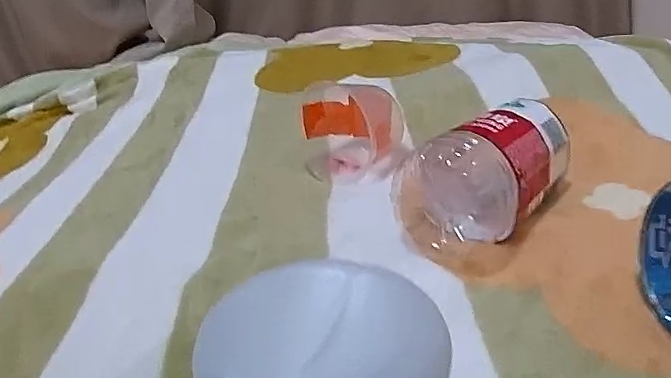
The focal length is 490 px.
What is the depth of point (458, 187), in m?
0.245
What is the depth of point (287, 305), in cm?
10.7
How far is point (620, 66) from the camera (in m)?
0.405
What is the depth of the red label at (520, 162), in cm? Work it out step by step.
Actual size ≈ 5.3 cm
Opposite edges: (487, 113), (544, 196)
Size in the image = √((544 − 487)² + (196 − 113)²) = 101 px
Distance from the camera = focal length × actual size ÷ size in the image = 490 × 5.3 ÷ 101 = 25.7 cm
